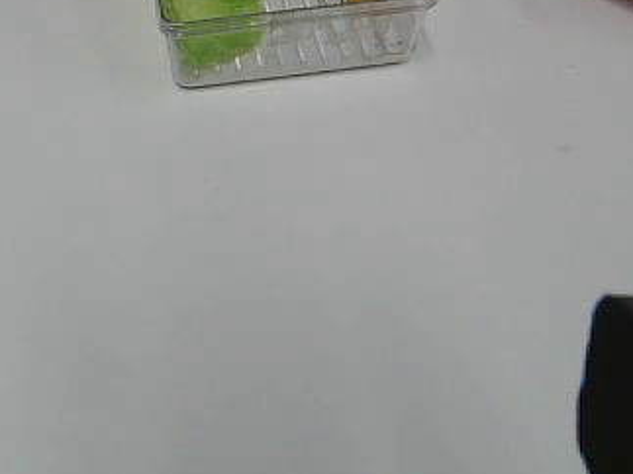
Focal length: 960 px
Q: Estimate how far from the lens pixel <136, 22> is. In centimetres, please. Answer in JSON.
A: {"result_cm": 49.6}
Q: Between pixel <467, 93> and pixel <363, 163>, how far is it? In centimetres, please. Answer in JSON.
A: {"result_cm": 7.1}
Q: I'm wondering how far pixel <51, 273> is from pixel <136, 22>. In centimetres, please. Answer in JSON.
A: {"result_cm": 15.7}
Q: Which is farther away in this picture, pixel <620, 47> or pixel <51, 273>? Answer in JSON.
A: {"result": "pixel <620, 47>"}
Q: I'd like the distance from the camera to pixel <432, 412>. In centimetres, please. Answer in JSON.
A: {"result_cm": 38.9}
Q: How far does the camera sit from pixel <343, 71>? In centimetres, please. Answer in JSON.
A: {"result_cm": 48.7}
Q: Estimate how far from the lens pixel <467, 93> is. In centimetres, please. Answer in JSON.
A: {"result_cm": 48.5}
